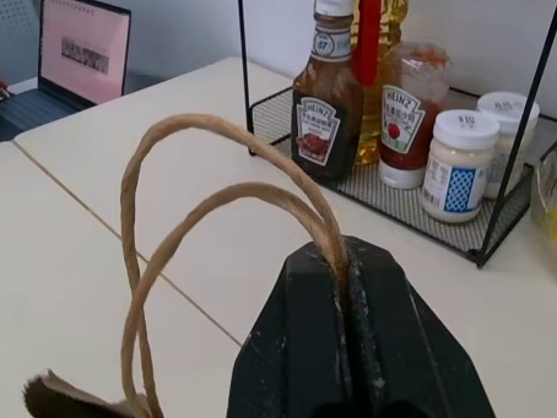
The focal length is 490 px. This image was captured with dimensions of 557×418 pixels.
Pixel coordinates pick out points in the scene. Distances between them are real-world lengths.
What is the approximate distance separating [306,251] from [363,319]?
0.019 m

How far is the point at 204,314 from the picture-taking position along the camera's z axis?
0.397m

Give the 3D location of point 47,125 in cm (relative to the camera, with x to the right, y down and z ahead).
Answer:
(-32.1, -11.6, 67.2)

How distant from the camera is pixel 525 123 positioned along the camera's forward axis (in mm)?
337

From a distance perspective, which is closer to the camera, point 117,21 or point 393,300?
point 393,300

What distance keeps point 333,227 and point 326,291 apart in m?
0.019

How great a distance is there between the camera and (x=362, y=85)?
0.494m

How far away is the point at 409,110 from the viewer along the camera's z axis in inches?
18.53

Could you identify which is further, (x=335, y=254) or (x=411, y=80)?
(x=411, y=80)

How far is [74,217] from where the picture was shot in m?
0.504

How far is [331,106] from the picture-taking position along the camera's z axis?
0.483 m

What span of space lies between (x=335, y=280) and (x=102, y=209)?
480 millimetres

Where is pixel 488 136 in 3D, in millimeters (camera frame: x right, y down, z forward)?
(184, -63, 421)

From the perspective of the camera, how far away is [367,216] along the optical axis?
494mm

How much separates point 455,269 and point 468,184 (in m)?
0.079

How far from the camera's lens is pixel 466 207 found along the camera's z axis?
459 mm

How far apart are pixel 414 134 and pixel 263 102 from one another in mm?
182

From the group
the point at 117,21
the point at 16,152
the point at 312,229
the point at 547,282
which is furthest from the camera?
the point at 117,21

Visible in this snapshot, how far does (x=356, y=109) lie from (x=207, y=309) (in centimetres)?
24.3

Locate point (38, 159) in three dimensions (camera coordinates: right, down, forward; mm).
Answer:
(-297, -61, 598)

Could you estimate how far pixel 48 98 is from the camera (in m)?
1.101

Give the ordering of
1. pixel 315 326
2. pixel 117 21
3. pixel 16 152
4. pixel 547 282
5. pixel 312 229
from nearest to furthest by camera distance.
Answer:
pixel 315 326
pixel 312 229
pixel 547 282
pixel 16 152
pixel 117 21

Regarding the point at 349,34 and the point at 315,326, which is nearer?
the point at 315,326
